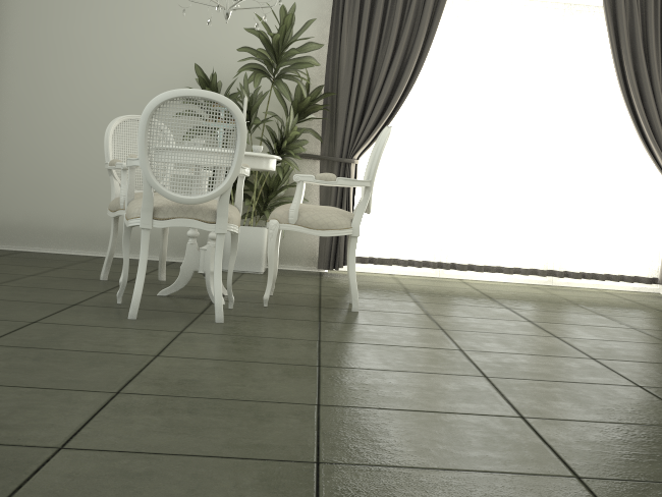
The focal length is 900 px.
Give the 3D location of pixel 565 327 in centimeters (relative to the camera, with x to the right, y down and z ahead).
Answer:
(130, 44, 498)

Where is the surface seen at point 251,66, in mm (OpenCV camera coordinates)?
(-601, -1364, 6699)

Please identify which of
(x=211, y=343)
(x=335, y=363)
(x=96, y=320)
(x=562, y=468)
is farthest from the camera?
(x=96, y=320)

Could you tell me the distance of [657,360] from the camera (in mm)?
4035

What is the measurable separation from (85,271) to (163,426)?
4.03 meters

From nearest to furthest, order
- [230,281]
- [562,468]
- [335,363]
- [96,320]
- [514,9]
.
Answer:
[562,468] < [335,363] < [96,320] < [230,281] < [514,9]

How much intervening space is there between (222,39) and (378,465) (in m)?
5.85

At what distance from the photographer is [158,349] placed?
11.3 ft

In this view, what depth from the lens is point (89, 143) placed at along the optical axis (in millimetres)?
7492

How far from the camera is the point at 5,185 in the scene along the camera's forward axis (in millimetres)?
7504

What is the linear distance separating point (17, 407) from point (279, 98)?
4.95m

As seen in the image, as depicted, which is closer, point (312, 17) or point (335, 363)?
point (335, 363)

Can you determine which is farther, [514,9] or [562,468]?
[514,9]

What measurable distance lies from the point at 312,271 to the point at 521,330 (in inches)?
120

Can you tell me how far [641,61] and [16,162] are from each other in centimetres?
522

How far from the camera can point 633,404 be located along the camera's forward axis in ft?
9.92

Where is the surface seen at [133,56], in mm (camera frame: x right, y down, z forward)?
(-1635, -1595, 7455)

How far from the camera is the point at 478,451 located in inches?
91.5

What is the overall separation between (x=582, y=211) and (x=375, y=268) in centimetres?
182

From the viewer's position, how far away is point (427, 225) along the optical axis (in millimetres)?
7548

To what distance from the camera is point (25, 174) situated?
7.50 meters

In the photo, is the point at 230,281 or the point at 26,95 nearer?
the point at 230,281

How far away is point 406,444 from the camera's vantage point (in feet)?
7.71
